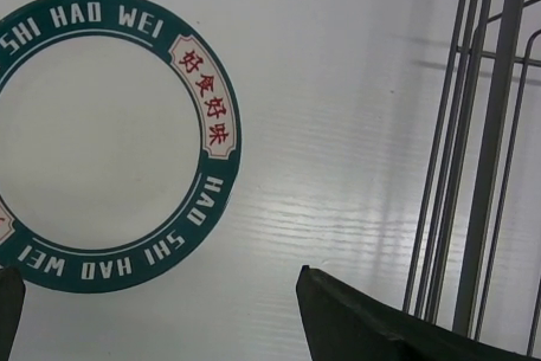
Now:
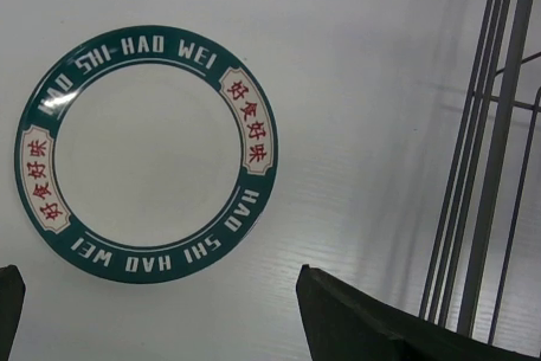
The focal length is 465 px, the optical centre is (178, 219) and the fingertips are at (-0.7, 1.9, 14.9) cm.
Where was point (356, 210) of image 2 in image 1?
[332, 188]
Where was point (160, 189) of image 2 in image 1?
[112, 184]
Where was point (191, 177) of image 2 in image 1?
[146, 166]
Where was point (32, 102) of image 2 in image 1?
out of view
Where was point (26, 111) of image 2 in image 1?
out of view
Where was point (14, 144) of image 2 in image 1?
out of view
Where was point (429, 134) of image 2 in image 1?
[409, 98]
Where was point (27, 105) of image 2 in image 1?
out of view
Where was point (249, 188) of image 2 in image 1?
[211, 175]
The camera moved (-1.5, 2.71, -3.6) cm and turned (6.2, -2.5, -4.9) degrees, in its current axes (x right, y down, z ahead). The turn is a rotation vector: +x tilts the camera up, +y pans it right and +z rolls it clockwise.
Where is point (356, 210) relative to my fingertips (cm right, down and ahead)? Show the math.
Same point in image 1: (332, 188)
Lens distortion: small
With the camera's turn undone = (332, 188) rotated by (-6.2, 2.5, 4.9) degrees = (355, 253)
Shift in y = 253 - 210 = 43 px
Pixels from centre = 253 - 219 = 34 px
Depth = (focal length × move down - pixels from centre × move ahead) / shift = (465 × 2.71 - 34 × (-3.6)) / 43 = (1260.15 - (-122.4)) / 43 = 1382.55 / 43 = 32.2 cm
Right of the camera = (x - centre x) × depth / focal length = (356 - 178) × 32.2 / 465 = 12.3 cm
Down from the camera = (y - centre y) × depth / focal length = (210 - 219) × 32.2 / 465 = -0.6 cm
From the fingertips = (right, down, depth) - fingertips = (12.3, -0.6, 32.2) - (-0.7, 1.9, 14.9) = (13.0, -2.5, 17.3) cm
Between the fingers? no
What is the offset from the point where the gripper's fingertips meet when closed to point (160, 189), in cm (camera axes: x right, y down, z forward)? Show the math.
Same point in image 1: (112, 184)
Lens distortion: small
With the camera's turn undone = (112, 184) rotated by (-6.2, 2.5, 4.9) degrees = (134, 230)
Shift in y = 230 - 189 = 41 px
Pixels from centre = 230 - 219 = 11 px
Depth = (focal length × move down - pixels from centre × move ahead) / shift = (465 × 2.71 - 11 × (-3.6)) / 41 = (1260.15 - (-39.6)) / 41 = 1299.75 / 41 = 31.7 cm
Right of the camera = (x - centre x) × depth / focal length = (160 - 178) × 31.7 / 465 = -1.2 cm
Down from the camera = (y - centre y) × depth / focal length = (189 - 219) × 31.7 / 465 = -2.0 cm
From the fingertips = (right, down, depth) - fingertips = (-1.2, -2.0, 31.7) - (-0.7, 1.9, 14.9) = (-0.5, -3.9, 16.8) cm
Between the fingers? no
